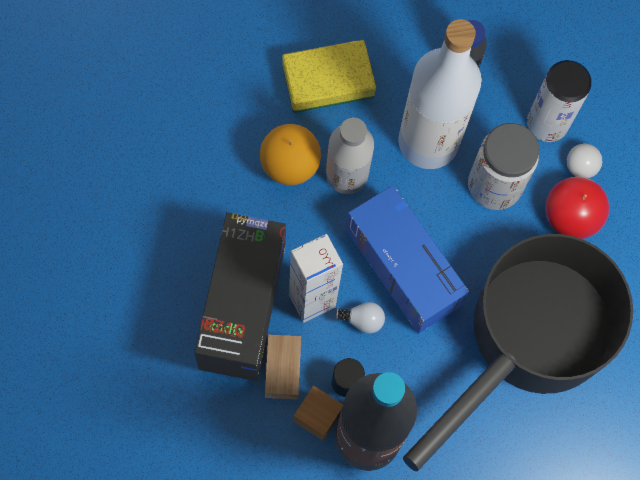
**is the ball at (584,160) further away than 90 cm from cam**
yes

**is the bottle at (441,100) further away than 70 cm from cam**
yes

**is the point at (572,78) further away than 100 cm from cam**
yes

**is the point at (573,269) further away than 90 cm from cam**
yes

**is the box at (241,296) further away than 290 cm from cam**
no

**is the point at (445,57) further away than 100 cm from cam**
yes

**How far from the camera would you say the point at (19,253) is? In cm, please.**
~161 cm

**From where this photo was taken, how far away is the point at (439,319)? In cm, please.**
~159 cm

